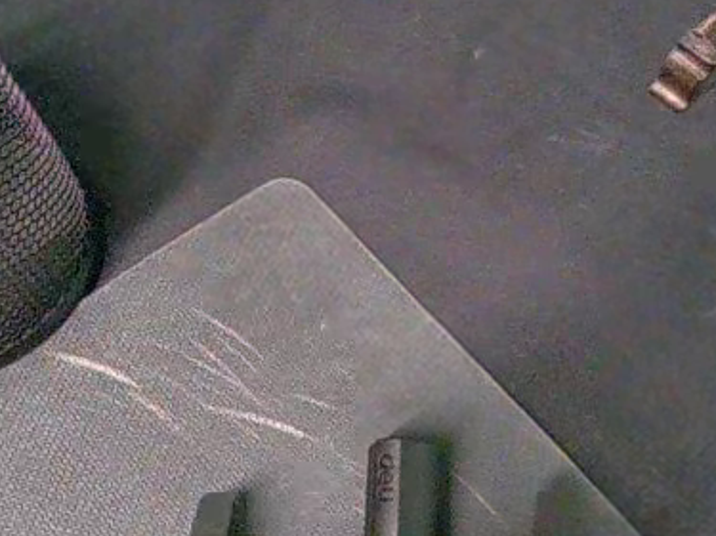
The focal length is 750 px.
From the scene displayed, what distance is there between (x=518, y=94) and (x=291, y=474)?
0.473 ft

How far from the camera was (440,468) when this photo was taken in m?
0.182

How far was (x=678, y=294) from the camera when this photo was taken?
0.713 ft

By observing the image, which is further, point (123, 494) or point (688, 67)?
point (688, 67)

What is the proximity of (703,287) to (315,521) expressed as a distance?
5.08 inches

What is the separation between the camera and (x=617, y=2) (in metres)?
0.271

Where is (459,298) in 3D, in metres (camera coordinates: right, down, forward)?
(0.029, 0.009, 0.217)

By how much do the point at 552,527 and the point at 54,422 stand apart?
0.132 m

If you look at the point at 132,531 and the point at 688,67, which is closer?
the point at 132,531

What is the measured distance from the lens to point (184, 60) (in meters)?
0.258

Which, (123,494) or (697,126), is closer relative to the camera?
(123,494)

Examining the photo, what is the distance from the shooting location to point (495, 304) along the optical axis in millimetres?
216

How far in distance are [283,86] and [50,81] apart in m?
0.079

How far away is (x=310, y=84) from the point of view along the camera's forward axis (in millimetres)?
253

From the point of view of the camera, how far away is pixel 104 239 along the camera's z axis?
8.80 inches

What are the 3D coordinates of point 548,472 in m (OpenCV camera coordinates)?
(0.049, 0.053, 0.193)

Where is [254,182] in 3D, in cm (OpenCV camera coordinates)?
(-3.2, -2.7, 23.5)

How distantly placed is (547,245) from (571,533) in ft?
0.271

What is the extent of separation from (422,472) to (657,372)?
0.076 metres

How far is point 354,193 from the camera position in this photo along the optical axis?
0.233 m

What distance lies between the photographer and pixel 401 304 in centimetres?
21.5
